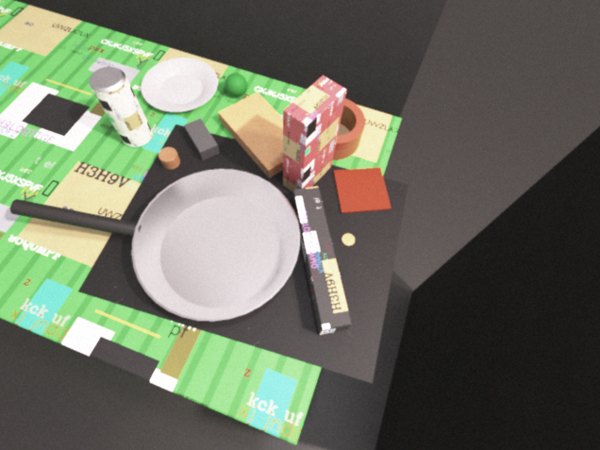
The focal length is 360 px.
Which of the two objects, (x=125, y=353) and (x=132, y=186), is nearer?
(x=125, y=353)

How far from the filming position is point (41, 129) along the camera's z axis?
65.8cm

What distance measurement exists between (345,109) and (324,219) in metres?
0.229

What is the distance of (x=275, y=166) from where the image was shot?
2.012 ft

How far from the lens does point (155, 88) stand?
0.703m

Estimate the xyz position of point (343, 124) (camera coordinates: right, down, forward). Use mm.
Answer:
(83, -191, 690)

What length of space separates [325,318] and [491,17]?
8.332ft

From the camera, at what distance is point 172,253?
1.830 feet

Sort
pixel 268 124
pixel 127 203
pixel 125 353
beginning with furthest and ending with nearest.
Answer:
pixel 268 124, pixel 127 203, pixel 125 353

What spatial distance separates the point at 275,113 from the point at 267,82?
11.1cm

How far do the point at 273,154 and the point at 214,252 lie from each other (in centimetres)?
19.5

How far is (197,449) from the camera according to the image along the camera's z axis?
118.0 centimetres

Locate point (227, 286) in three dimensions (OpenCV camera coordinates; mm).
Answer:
(-106, 91, 538)

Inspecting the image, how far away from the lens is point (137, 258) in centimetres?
51.3

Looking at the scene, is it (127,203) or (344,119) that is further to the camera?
(344,119)

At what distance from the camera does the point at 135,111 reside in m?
0.588

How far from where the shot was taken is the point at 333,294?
1.651 feet

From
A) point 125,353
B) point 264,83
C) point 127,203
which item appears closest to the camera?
point 125,353

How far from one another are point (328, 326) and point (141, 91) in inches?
22.58

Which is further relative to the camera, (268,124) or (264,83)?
(264,83)

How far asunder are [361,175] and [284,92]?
24.1cm

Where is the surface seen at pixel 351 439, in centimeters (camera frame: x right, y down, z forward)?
(17.1, 71.1, 121.2)

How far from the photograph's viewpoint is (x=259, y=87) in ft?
2.388
